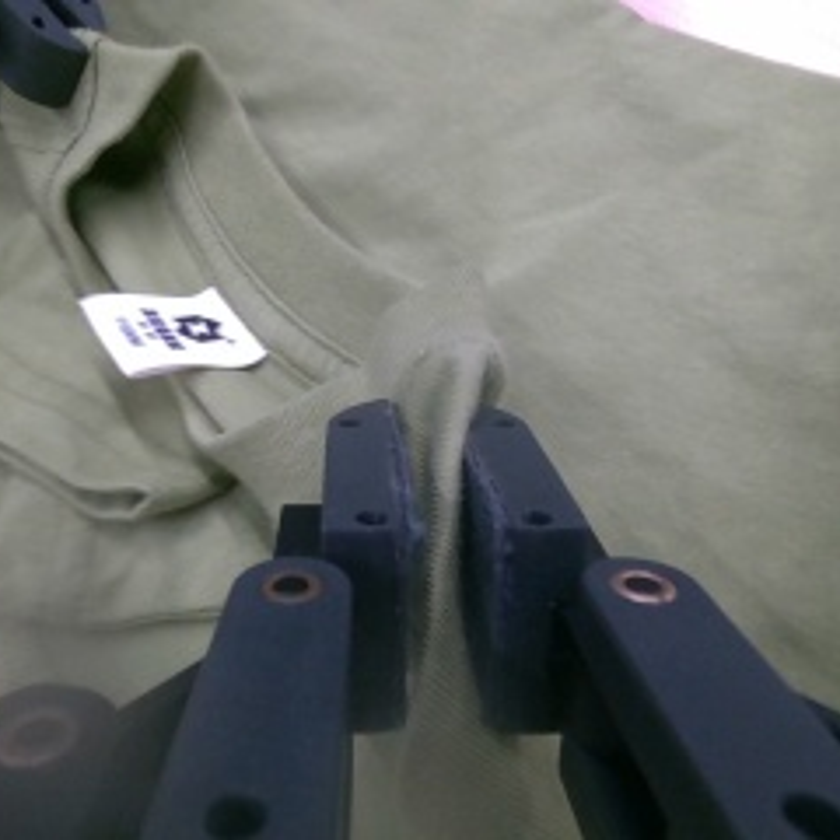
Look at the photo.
What's the span of the label along its longest direction? Around 32 mm.
What's the depth to the label? Around 170 mm.
